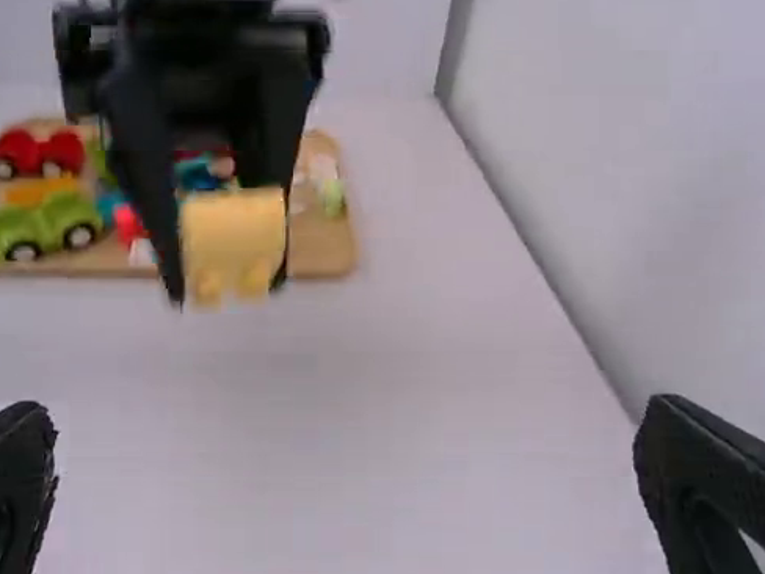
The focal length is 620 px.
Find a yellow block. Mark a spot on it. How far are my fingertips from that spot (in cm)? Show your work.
Where the fingertips would meet: at (349, 433), depth ≈ 9.5 cm
Yellow block: at (234, 232), depth ≈ 19.6 cm
Forward = object depth − fingertip depth = 19.6 − 9.5 = 10.1 cm
Right of the fingertips ≈ -3.6 cm
Down from the fingertips ≈ -2.7 cm
Total distance = √(forward² + right² + down²) = √(10.1² + (-3.6)² + (-2.7)²) = 11.1 cm
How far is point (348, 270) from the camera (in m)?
0.572
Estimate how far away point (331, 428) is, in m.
0.436
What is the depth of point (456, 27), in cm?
89.1
